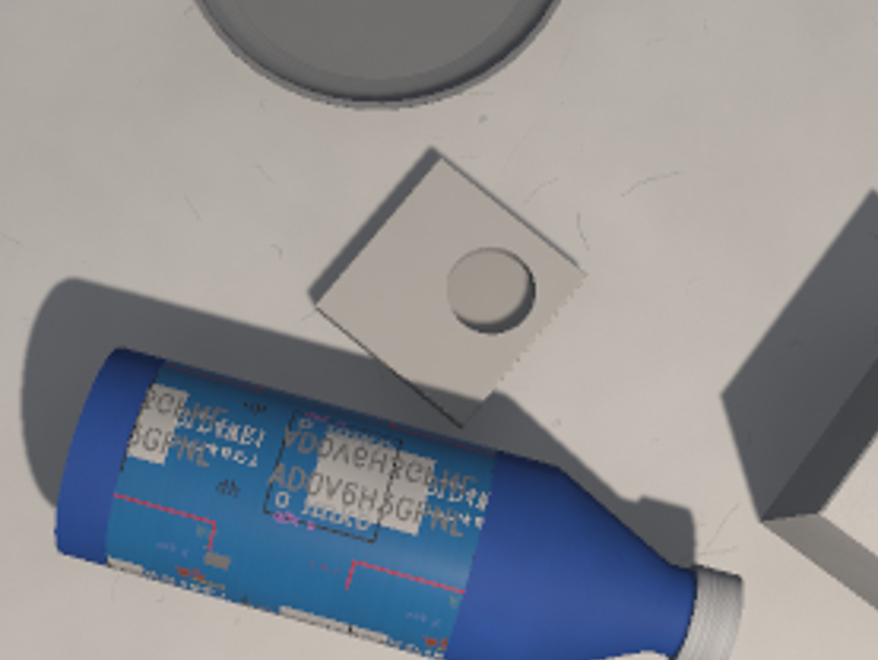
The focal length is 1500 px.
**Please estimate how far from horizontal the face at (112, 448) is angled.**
Approx. 1°

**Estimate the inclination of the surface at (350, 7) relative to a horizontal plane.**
Approx. 0°

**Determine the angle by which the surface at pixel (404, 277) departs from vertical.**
Approx. 90°

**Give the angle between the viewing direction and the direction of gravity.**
Approx. 10°

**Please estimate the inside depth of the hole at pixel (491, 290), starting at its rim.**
Approx. 0.8 cm

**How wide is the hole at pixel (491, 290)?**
Approx. 2.8 cm

